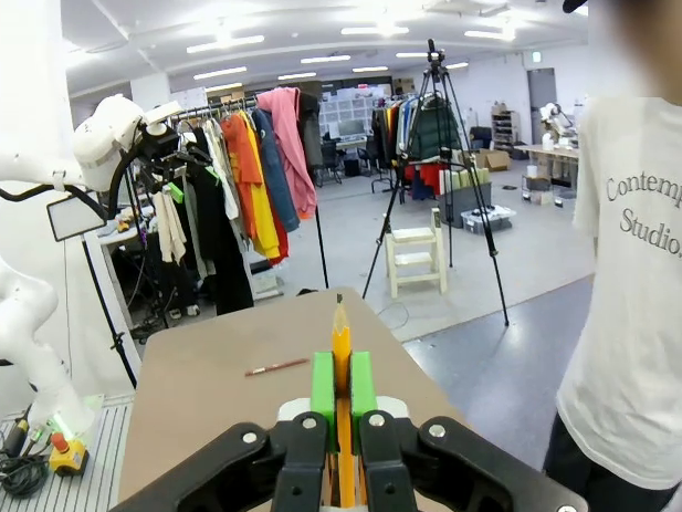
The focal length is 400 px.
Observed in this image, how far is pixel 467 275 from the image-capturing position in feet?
10.47

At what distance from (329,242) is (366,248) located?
0.48m

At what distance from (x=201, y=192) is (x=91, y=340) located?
0.99 meters

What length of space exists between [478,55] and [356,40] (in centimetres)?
224.3

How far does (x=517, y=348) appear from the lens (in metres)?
2.19

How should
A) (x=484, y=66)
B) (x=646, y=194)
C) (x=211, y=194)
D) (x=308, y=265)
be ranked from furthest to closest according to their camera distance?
(x=484, y=66), (x=308, y=265), (x=211, y=194), (x=646, y=194)

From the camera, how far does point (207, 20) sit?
3565 millimetres

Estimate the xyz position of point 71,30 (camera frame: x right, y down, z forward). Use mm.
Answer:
(-2452, -2091, 2646)

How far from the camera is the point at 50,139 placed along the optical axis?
4.747ft

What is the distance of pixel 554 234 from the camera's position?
3.75 m

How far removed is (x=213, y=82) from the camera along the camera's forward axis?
554.8cm

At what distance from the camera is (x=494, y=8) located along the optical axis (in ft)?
13.48

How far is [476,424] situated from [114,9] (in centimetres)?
402.8

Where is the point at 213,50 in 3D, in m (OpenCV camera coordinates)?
(-1.758, -2.878, 4.897)

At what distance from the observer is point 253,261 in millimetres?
3486

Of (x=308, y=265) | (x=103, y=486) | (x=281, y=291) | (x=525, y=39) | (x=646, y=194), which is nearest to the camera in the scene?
(x=646, y=194)

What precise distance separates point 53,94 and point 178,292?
198.5 centimetres

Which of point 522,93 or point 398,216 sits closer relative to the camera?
point 398,216

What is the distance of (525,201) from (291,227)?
4082mm

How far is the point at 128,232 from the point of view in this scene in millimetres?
2876

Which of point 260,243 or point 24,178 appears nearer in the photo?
point 24,178

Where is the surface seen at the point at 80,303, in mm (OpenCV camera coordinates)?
(-1328, 233, 1732)

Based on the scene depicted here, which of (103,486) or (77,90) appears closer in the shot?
(103,486)
